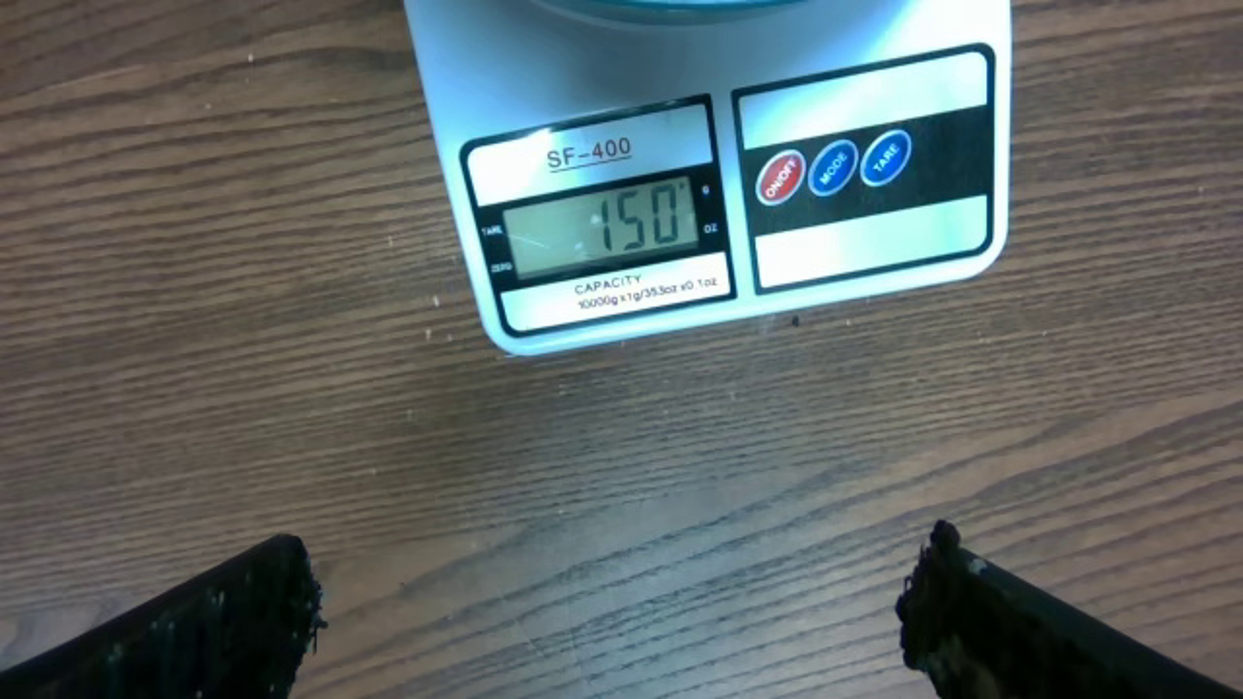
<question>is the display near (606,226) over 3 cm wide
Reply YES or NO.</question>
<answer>NO</answer>
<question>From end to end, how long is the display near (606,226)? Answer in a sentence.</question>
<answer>I'd put the display near (606,226) at 5.2 cm.</answer>
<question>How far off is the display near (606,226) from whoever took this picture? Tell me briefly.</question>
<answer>Depth: 17.5 cm.</answer>
